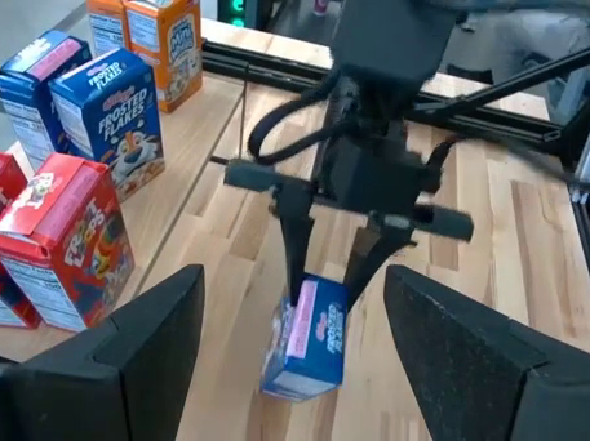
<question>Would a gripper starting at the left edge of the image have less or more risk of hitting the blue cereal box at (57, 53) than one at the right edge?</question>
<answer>More</answer>
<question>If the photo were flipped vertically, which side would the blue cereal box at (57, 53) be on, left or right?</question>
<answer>Left</answer>
